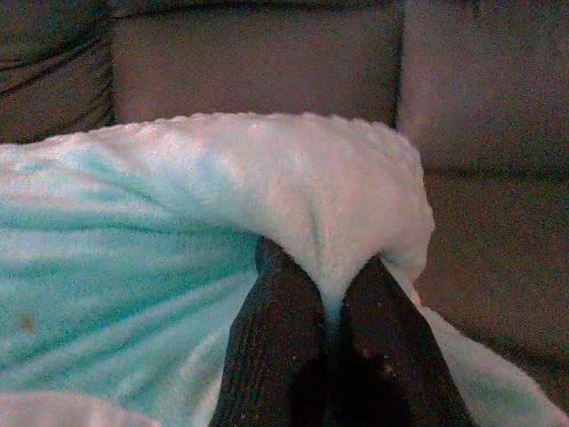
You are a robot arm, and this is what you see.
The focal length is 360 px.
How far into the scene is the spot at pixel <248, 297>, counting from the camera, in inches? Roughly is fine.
3 inches
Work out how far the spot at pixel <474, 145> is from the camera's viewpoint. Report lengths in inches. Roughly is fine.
22 inches
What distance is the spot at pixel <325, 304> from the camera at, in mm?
70 millimeters
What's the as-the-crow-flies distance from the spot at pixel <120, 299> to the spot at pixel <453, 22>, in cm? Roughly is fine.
61 centimeters
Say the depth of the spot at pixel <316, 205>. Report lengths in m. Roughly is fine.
0.08 meters
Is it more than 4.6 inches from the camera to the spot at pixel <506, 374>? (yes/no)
no
